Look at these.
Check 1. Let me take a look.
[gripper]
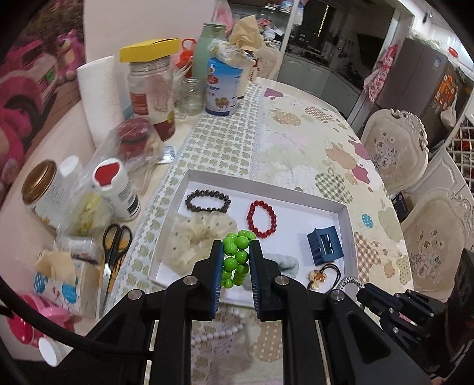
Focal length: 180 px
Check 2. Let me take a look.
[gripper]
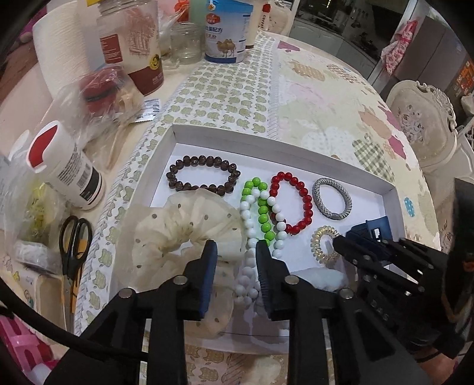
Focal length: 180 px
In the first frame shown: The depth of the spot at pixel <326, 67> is 232.3 cm.
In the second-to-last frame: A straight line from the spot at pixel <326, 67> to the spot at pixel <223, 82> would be 322.9 cm long.
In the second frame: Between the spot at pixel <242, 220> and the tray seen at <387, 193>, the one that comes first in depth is the spot at pixel <242, 220>.
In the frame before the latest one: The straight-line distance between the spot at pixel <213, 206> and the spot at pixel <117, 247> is 18.8 cm.
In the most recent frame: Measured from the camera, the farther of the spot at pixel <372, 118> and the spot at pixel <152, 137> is the spot at pixel <372, 118>.
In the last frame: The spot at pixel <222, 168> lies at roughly 20.6 cm from the camera.
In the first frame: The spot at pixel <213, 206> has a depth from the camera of 32.8 cm.
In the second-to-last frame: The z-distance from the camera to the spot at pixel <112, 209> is 24.9 cm.
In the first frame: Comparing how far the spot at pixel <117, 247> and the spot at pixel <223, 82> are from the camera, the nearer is the spot at pixel <117, 247>.
